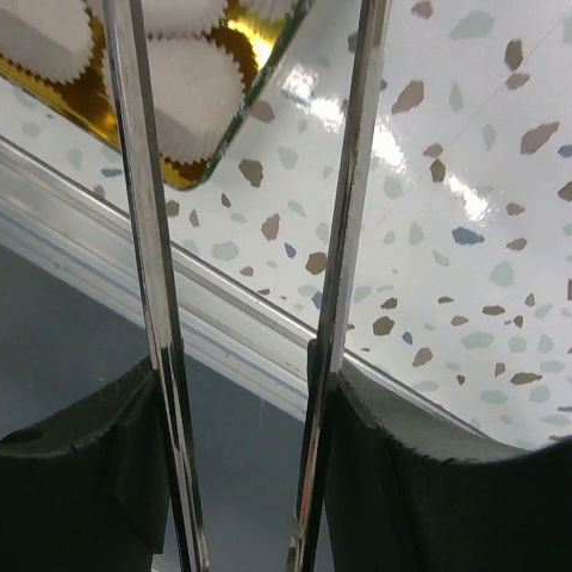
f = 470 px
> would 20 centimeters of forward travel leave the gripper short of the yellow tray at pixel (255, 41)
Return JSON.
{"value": false}
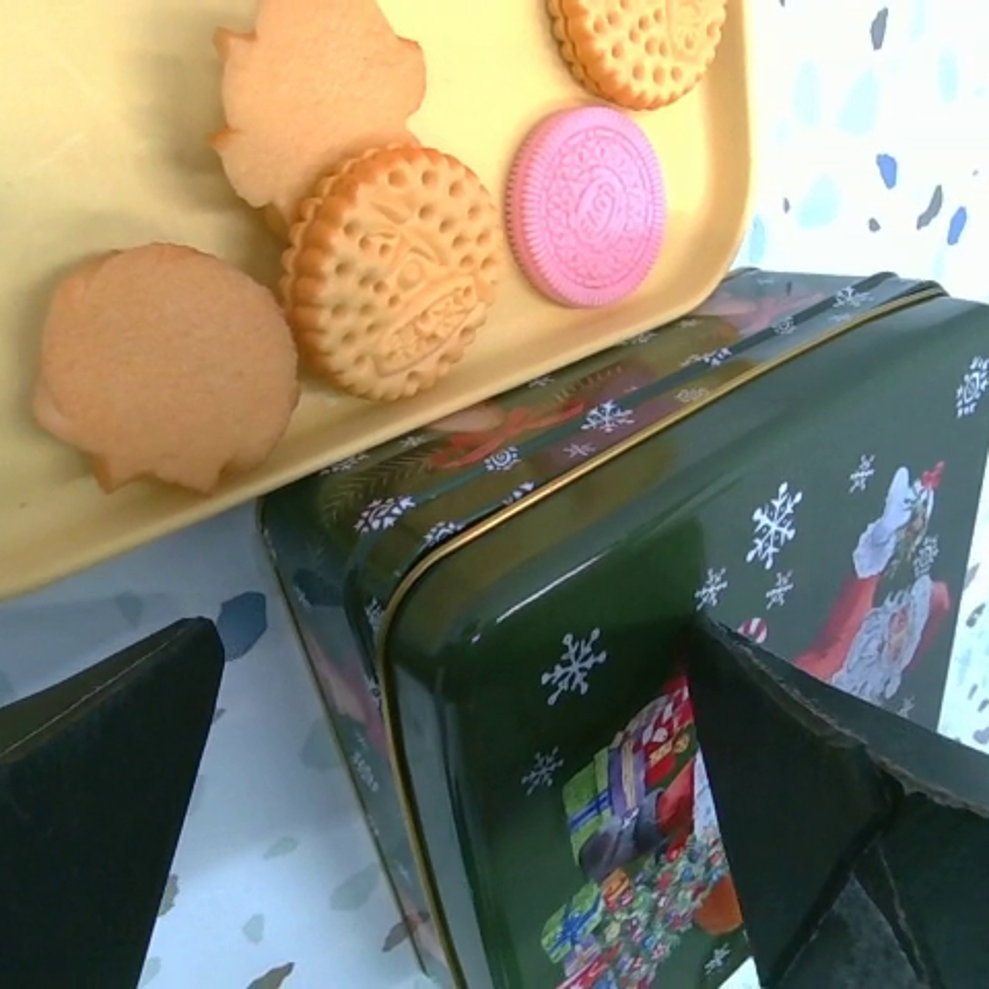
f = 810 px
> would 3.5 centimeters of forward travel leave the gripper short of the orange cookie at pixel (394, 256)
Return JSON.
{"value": true}
